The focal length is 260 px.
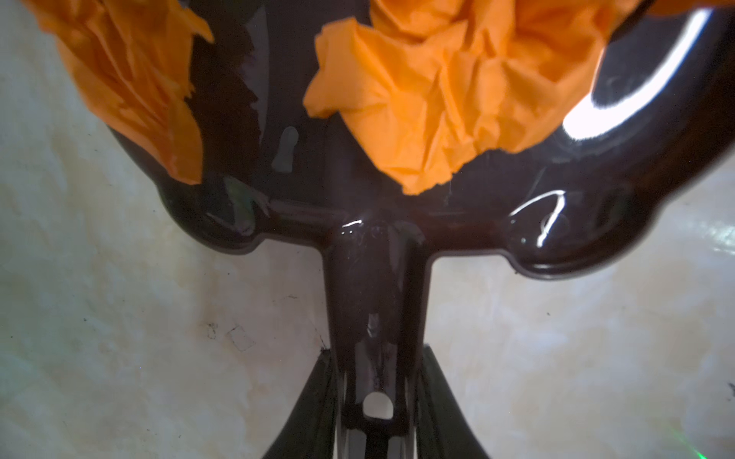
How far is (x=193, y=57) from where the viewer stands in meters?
0.068

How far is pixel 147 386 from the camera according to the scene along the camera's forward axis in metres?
0.148

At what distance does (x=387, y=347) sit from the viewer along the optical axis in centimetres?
7.7

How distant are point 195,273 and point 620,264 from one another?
0.166 m

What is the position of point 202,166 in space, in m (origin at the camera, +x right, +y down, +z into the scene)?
(-0.050, -0.015, 0.076)

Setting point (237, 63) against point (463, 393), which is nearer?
point (237, 63)

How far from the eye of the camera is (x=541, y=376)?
0.356ft

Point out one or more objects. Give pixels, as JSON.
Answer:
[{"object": "dustpan", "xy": [373, 222]}]

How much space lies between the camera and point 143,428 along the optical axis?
0.543 ft

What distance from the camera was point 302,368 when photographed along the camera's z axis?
12.6cm

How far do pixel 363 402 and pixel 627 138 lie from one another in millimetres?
96

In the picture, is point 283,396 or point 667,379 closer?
point 667,379

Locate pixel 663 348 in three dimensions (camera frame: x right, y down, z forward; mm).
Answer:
(111, 46, 97)

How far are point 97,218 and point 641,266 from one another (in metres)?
0.212

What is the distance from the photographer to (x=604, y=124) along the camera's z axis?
66mm

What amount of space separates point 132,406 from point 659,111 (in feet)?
0.900

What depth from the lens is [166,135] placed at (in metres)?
0.069

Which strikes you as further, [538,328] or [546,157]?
[538,328]
